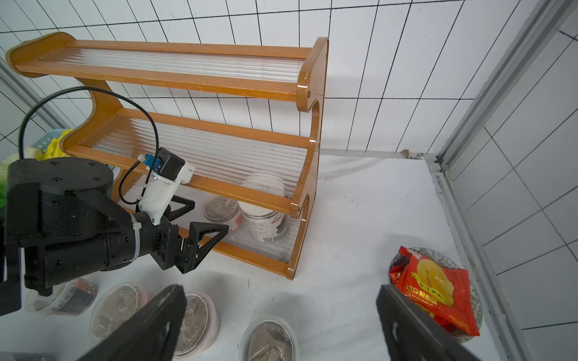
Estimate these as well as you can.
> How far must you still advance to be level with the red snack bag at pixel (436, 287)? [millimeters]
Roughly 132 millimeters.
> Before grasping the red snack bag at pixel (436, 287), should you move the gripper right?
yes
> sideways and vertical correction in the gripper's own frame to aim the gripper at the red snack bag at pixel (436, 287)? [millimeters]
Right: 219 millimeters, down: 166 millimeters.
